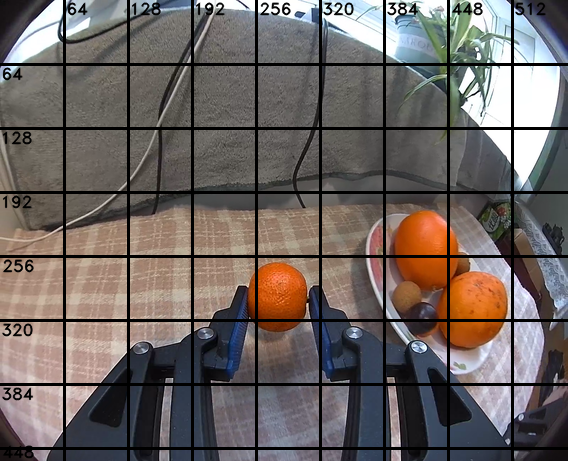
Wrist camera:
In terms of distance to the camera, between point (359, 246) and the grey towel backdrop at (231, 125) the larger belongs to point (359, 246).
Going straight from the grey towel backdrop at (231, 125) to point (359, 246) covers 172 mm.
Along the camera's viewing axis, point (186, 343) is 70 mm out.
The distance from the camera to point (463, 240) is 278 mm.
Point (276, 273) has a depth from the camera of 108 mm.
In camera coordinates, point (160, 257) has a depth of 158 mm.
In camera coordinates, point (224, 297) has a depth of 150 mm.
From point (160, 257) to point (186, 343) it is 110 mm.
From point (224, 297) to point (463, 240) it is 381 mm.
